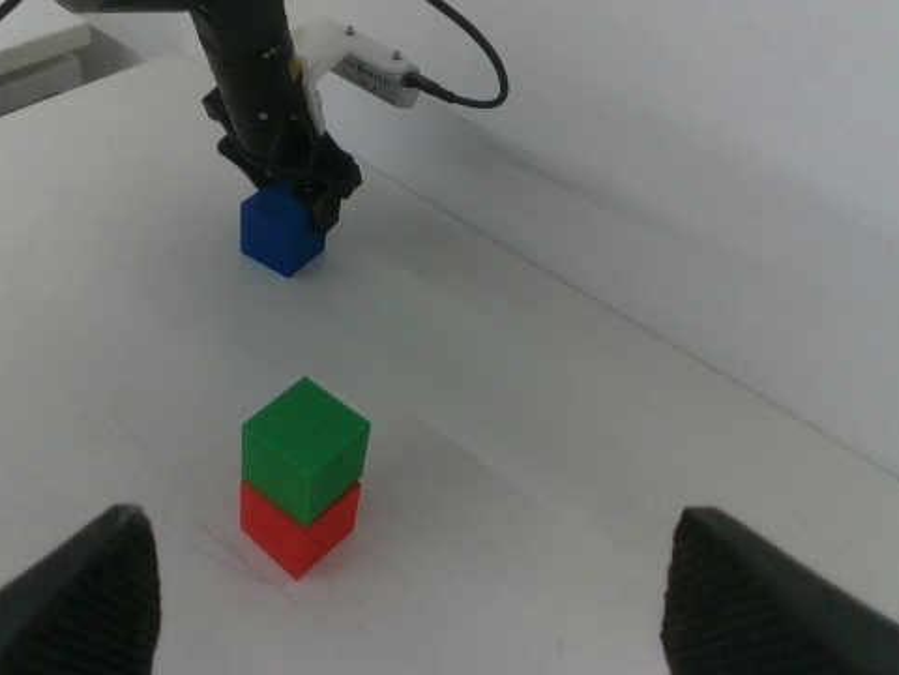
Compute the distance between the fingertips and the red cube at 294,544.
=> It's 15.2 in.
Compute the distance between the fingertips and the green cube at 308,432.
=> It's 13.1 in.
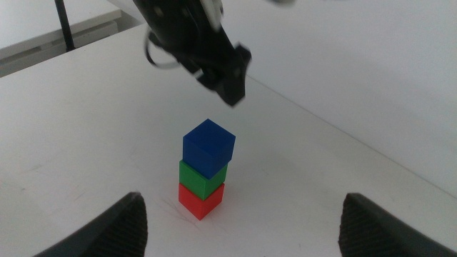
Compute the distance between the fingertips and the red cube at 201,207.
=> It's 15.1 in.
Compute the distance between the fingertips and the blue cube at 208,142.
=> It's 11.7 in.
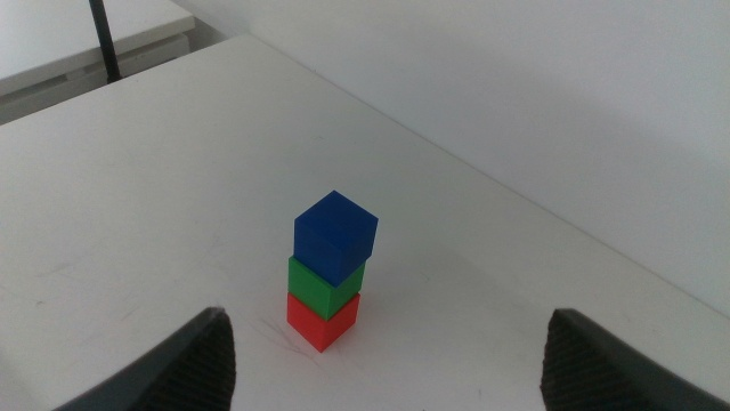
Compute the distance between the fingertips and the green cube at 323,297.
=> It's 13.3 in.
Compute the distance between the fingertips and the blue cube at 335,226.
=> It's 11.7 in.
